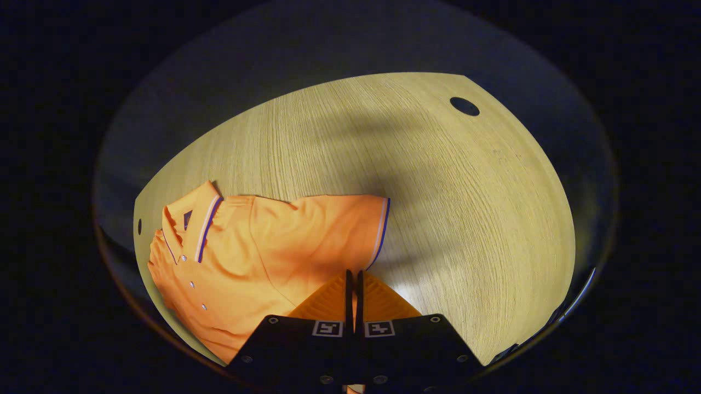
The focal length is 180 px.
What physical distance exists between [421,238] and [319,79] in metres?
0.32

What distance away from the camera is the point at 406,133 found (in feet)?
0.63

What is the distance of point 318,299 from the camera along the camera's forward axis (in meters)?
0.10

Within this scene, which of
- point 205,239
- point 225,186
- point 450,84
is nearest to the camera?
point 205,239

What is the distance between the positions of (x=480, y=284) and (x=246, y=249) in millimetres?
252

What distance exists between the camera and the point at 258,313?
135 mm

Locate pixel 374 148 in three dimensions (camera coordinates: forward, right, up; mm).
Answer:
(189, 27, 69)

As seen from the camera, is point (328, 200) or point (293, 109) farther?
point (293, 109)

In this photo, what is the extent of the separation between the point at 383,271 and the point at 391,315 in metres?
0.07

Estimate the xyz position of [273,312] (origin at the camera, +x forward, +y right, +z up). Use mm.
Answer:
(136, -81, -130)

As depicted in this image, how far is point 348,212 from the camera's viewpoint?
0.17 metres

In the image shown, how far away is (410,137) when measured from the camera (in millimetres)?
190

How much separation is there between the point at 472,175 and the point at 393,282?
6.15 inches

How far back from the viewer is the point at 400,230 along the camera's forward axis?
0.512ft

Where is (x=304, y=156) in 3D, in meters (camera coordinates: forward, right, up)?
(0.194, -0.055, 0.061)

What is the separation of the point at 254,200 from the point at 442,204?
0.20 meters

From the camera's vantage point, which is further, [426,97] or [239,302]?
[426,97]

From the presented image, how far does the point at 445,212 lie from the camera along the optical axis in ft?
0.51

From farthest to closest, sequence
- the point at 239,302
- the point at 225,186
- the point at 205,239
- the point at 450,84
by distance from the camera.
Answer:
the point at 450,84, the point at 225,186, the point at 205,239, the point at 239,302

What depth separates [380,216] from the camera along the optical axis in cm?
16.0

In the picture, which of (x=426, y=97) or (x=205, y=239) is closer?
(x=205, y=239)

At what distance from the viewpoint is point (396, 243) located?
152 mm

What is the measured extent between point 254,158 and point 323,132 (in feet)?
0.33
